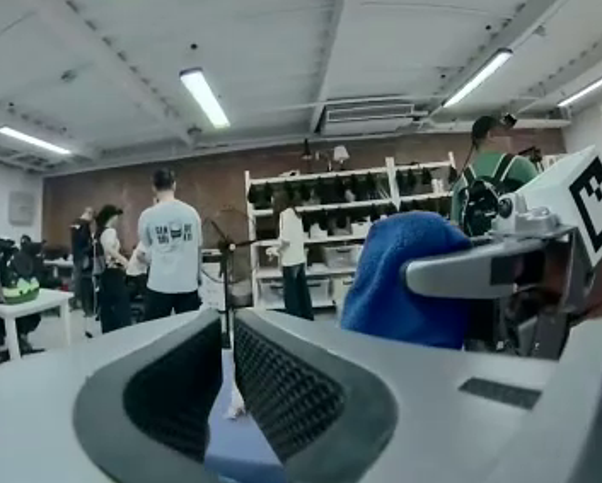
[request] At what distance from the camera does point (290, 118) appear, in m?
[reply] The depth is 3.807 m.
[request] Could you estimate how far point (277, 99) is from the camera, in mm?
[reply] Around 3175 mm.
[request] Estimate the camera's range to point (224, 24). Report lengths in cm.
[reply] Its depth is about 158.3 cm.
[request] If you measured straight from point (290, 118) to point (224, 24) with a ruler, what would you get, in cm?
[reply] Looks like 227.2 cm.
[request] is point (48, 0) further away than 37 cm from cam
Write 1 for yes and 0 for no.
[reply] 1
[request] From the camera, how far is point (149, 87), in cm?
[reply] Around 220.8 cm.
